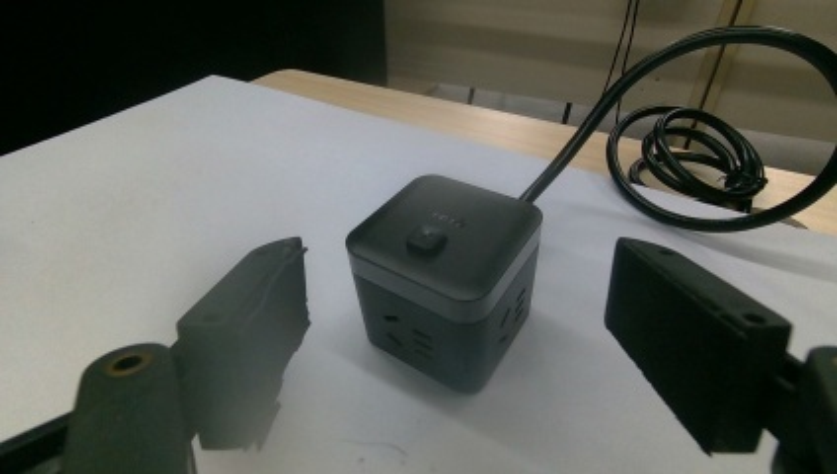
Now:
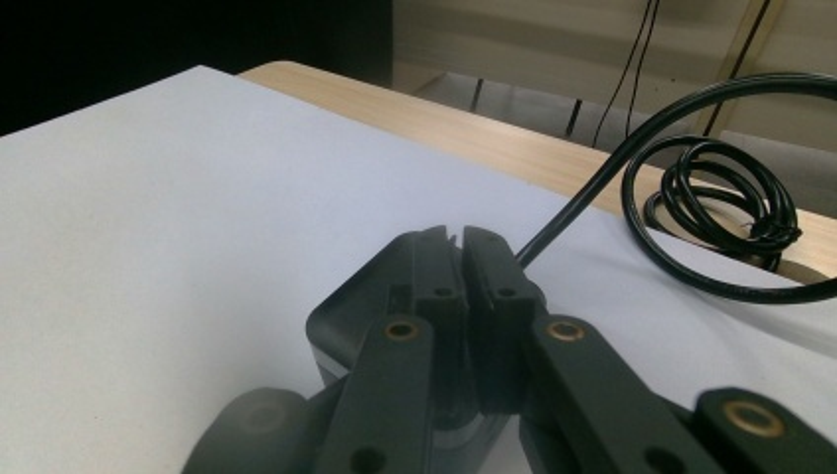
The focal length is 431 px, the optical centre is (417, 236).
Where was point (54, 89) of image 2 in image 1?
[72, 107]
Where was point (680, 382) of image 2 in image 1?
hidden
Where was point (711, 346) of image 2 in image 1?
hidden
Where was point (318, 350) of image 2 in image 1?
[358, 260]
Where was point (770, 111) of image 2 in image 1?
[752, 103]
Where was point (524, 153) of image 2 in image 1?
[518, 134]
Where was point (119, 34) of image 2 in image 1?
[131, 54]
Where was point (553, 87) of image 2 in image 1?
[543, 92]
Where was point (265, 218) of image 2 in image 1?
[289, 194]
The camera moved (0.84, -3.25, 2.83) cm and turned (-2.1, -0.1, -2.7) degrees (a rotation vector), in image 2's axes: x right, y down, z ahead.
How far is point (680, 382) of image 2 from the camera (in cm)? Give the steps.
Match in image 1: hidden, so can't triangulate
Depth ~ 17.4 cm
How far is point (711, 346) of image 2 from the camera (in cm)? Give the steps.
Match in image 1: hidden, so can't triangulate
Depth ~ 18.6 cm
